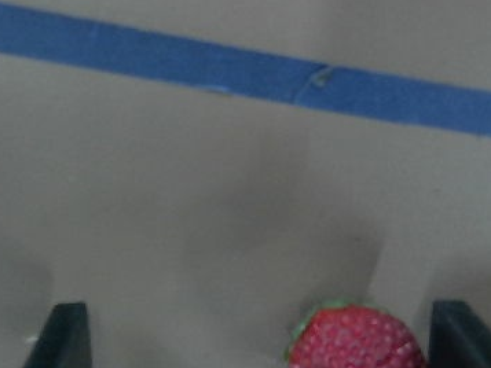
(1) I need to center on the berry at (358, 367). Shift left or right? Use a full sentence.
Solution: To center on the berry at (358, 367), the arm must translate right.
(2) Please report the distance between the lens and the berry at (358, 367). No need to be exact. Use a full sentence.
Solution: The berry at (358, 367) is at a depth of 14 cm.
